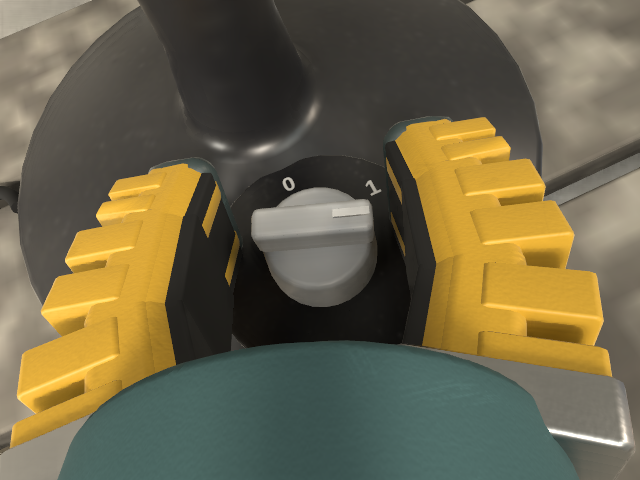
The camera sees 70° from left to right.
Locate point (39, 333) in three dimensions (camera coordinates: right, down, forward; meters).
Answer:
(-0.109, 0.036, 0.178)

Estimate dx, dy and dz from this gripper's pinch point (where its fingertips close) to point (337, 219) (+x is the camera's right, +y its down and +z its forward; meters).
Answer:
(0.007, 0.002, -0.007)

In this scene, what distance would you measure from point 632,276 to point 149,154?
6.81 inches

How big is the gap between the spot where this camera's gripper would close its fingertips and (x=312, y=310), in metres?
0.03

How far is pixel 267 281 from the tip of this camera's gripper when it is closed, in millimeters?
28

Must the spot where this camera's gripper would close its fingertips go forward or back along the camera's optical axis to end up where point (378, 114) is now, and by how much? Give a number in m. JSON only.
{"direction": "forward", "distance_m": 0.039}

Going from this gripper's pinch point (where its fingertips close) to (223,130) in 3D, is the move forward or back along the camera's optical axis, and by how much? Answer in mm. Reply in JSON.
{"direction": "forward", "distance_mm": 27}

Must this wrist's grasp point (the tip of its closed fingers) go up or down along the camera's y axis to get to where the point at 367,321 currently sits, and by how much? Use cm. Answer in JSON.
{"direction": "down", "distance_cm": 2.9}

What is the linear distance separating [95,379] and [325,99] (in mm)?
116

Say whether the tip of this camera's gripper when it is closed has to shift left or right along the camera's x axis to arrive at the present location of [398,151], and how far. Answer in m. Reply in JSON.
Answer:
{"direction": "right", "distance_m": 0.021}

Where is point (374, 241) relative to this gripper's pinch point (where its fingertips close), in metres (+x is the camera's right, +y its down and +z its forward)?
(0.018, 0.007, 0.006)

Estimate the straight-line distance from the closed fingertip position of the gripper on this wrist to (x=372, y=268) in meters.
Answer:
0.03

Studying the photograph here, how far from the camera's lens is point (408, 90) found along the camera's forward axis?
0.16 m

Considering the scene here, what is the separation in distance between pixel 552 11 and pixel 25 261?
24.5 centimetres

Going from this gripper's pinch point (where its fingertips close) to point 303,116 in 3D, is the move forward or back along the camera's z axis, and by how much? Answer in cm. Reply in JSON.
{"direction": "forward", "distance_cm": 3.3}

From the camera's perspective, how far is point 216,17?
0.11 meters

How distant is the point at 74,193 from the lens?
17.2 centimetres

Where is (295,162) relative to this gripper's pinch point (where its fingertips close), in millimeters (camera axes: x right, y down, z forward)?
(-5, -18, 31)

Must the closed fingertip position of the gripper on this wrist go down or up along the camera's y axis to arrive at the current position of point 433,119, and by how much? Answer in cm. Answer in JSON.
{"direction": "up", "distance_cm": 2.2}

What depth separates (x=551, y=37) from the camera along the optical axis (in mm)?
200
